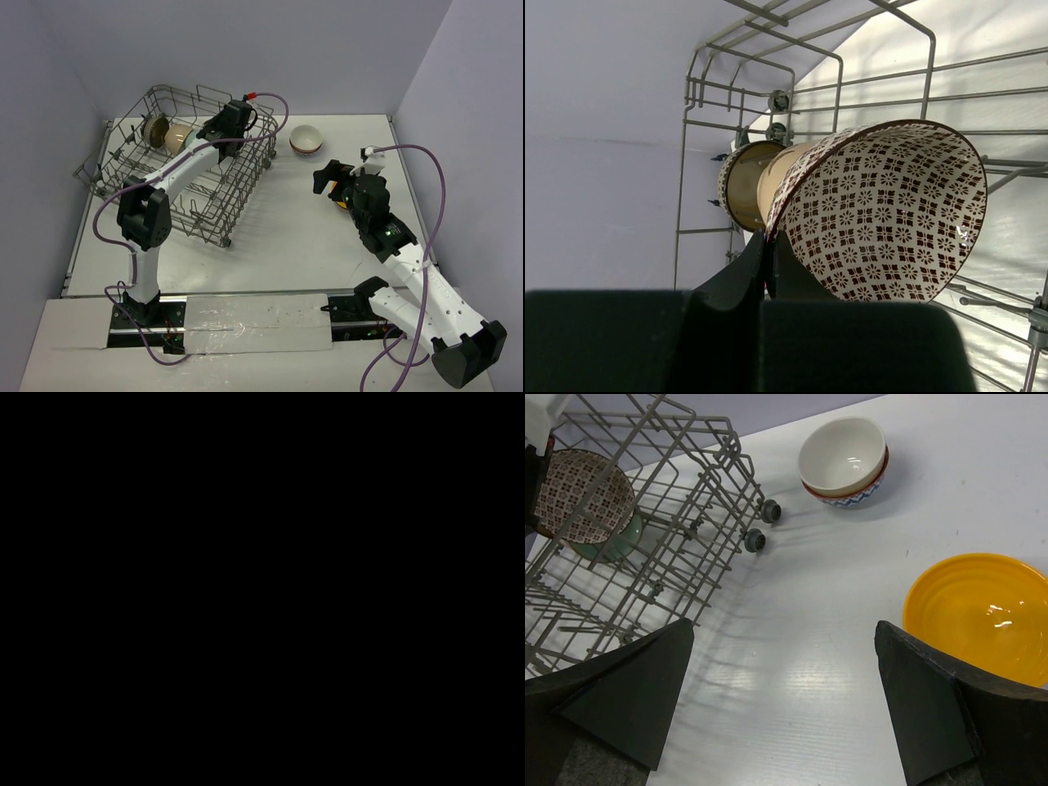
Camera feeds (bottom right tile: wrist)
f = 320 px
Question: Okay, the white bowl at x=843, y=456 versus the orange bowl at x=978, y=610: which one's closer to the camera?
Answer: The orange bowl

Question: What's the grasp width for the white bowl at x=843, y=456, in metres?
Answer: 0.110 m

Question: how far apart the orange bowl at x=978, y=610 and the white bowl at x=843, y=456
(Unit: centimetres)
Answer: 27.6 cm

